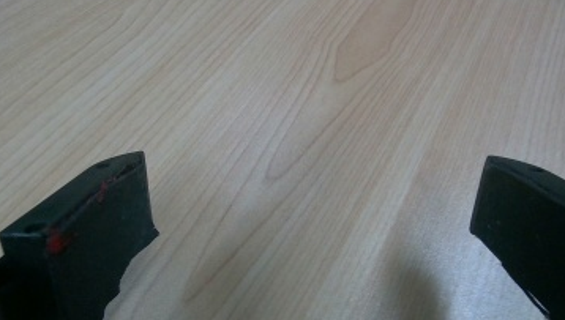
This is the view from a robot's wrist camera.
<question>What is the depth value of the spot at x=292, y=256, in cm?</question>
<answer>11.5</answer>
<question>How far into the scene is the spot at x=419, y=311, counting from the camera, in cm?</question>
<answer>10.5</answer>
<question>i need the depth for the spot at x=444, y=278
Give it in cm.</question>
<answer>10.9</answer>
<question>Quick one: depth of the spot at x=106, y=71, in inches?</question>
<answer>6.6</answer>
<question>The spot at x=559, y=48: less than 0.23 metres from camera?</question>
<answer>yes</answer>
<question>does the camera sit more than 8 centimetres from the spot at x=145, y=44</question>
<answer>yes</answer>
